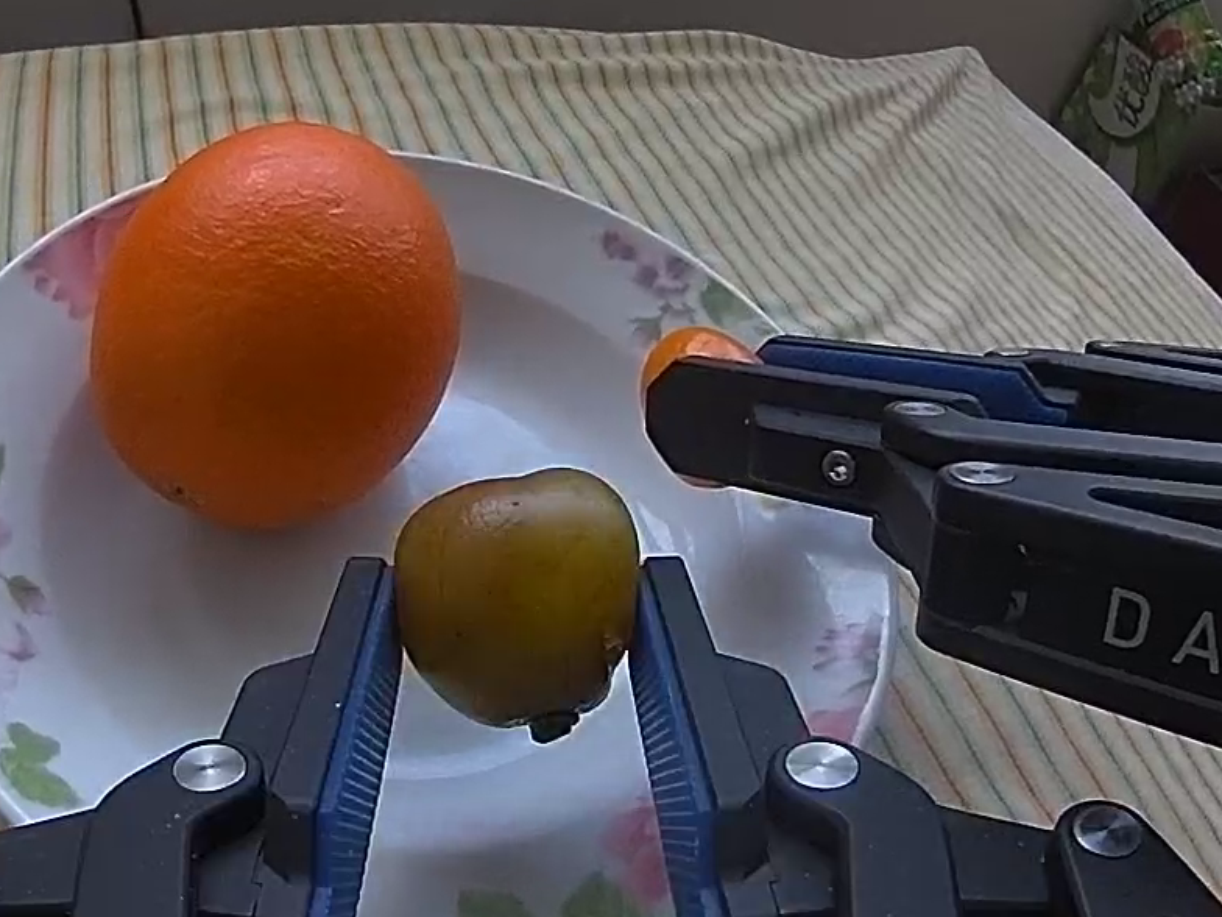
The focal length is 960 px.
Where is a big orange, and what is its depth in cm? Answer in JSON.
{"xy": [279, 284], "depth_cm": 14.0}
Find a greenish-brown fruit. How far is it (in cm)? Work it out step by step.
Position in the image: (513, 573)
Edge pixels: (516, 477), (516, 724)
Size in the image = 724 - 477 = 247 px
Actual size ≈ 3.0 cm
Depth = focal length * actual size / size in the image = 960 * 3.0 / 247 = 11.7 cm
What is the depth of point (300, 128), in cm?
16.3
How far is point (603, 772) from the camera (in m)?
0.14
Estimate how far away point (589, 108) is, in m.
0.32
